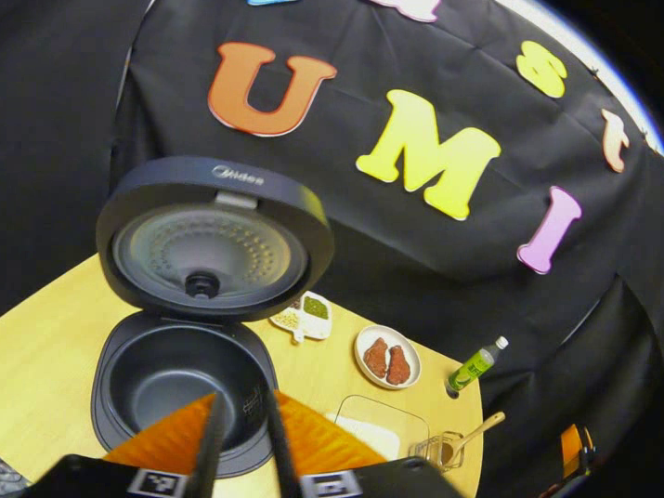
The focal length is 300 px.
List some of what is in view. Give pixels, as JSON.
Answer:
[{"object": "clear rice container", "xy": [374, 430]}, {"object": "dark rice cooker", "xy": [181, 378]}]

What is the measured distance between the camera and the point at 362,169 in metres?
0.726

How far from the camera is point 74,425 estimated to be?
21.7 cm

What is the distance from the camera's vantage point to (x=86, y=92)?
1.548ft

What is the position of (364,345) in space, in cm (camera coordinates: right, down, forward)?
(7.8, 23.1, 61.0)

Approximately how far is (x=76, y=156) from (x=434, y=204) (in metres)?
0.979

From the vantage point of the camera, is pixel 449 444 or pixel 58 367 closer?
pixel 58 367

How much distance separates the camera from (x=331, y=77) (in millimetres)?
627

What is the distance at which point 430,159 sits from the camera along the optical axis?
699 mm

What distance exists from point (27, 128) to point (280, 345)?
0.836m

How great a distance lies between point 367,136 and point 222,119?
37.4 centimetres

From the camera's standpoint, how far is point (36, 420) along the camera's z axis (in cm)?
17.9

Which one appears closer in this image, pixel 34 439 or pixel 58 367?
pixel 34 439

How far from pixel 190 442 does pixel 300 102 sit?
0.764 metres

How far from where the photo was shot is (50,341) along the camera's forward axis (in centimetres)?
29.2

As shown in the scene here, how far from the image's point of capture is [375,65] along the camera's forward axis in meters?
0.605

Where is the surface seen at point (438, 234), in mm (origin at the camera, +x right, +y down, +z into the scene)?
(294, -48, 774)

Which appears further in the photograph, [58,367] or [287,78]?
[287,78]
